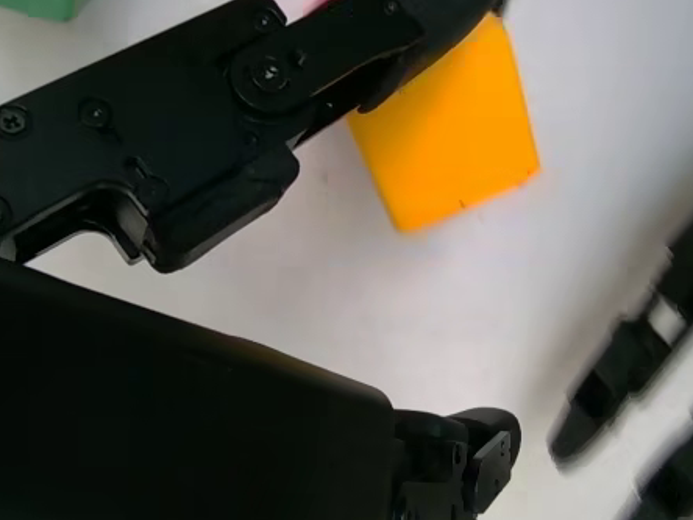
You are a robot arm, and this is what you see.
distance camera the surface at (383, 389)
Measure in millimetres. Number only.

383

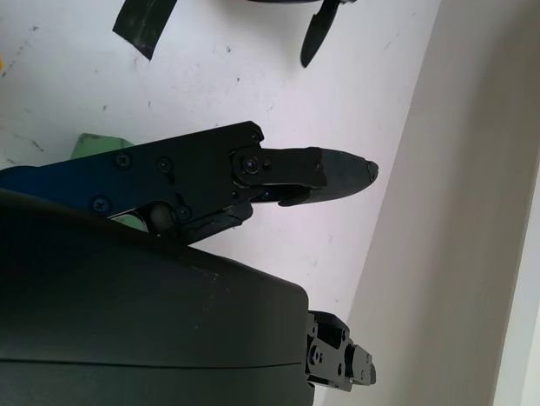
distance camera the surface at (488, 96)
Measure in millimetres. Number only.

719

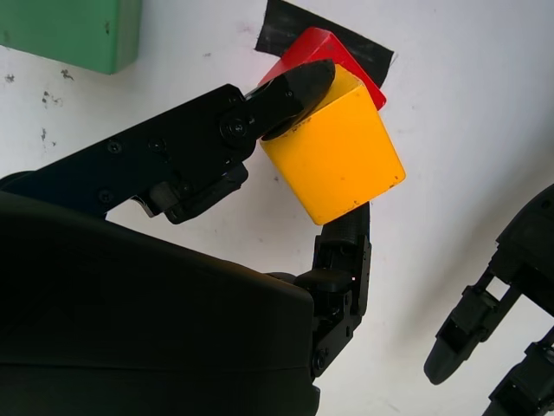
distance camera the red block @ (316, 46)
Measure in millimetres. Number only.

163

